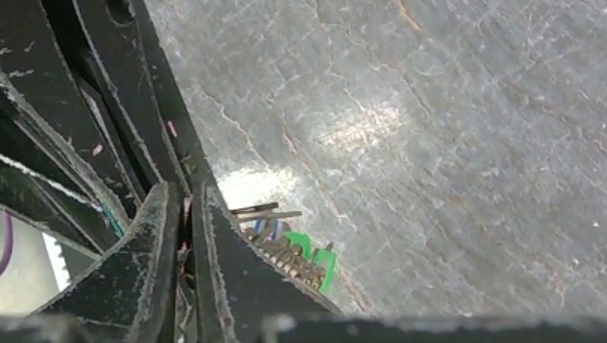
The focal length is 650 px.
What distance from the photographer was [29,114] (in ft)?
0.44

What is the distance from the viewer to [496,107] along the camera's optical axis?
1.504 feet

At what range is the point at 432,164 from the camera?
1.518 feet

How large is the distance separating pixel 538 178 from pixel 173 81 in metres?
0.27

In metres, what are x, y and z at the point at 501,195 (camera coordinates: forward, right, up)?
(0.452, 0.126, -0.015)

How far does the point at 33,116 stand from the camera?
0.445ft

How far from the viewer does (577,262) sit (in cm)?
43.8

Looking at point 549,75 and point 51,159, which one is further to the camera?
point 549,75

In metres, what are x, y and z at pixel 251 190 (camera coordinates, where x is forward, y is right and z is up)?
(0.488, -0.041, -0.014)

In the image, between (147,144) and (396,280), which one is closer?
(147,144)

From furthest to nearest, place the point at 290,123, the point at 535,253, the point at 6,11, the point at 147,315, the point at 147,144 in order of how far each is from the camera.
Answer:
the point at 290,123 → the point at 535,253 → the point at 147,144 → the point at 6,11 → the point at 147,315

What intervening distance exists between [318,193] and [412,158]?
2.76 inches

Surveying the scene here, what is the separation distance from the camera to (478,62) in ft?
1.52

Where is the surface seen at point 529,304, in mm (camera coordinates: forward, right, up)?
(441, 139, -83)

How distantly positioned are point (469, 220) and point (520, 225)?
3.0 centimetres

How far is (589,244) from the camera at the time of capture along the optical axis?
17.25 inches

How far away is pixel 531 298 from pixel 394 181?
110mm

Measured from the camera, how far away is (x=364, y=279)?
0.46 m

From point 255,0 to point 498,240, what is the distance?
248 mm

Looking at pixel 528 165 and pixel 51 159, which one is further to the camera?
pixel 528 165

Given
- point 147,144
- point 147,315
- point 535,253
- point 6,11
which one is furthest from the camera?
point 535,253

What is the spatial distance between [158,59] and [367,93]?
0.572 feet

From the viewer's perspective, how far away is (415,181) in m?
0.46
